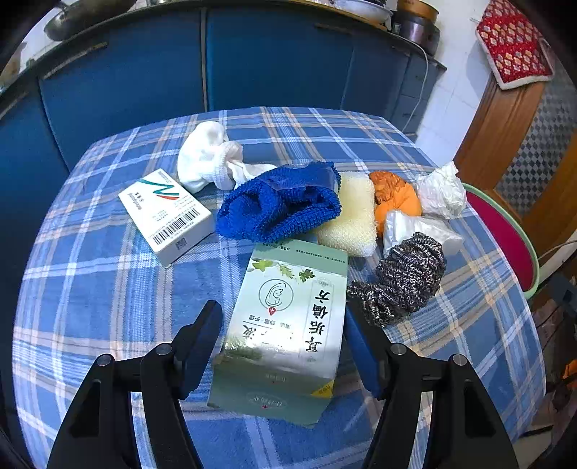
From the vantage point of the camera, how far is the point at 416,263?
0.111 metres

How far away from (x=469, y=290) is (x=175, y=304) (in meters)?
0.237

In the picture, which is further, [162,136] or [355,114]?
[355,114]

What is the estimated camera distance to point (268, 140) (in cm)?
24.9

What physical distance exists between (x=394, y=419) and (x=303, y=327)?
6.5 centimetres

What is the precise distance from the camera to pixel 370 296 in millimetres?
118

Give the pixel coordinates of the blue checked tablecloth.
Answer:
(90, 281)

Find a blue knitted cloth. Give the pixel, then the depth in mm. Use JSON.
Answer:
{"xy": [281, 205], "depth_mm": 123}

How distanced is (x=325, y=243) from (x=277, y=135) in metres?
0.184

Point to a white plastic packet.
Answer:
(414, 227)

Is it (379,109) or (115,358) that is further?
(379,109)

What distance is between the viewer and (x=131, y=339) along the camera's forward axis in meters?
0.109

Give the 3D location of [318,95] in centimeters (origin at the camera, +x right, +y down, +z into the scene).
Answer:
(10.9, -47.4, 57.5)

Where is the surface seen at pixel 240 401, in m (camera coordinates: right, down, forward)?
(-0.020, 0.073, 0.085)

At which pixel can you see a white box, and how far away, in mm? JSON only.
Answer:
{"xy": [166, 213], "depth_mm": 146}

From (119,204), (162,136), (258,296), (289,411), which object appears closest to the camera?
(289,411)

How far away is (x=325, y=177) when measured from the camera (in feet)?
0.456

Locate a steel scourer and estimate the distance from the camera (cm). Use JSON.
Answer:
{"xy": [403, 277], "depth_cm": 11.2}

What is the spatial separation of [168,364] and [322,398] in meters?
0.067

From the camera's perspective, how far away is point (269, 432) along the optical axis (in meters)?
0.088

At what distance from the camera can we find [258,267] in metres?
0.120

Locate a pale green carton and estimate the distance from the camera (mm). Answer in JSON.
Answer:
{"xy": [288, 318], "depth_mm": 106}

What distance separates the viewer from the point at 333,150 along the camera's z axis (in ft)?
0.811
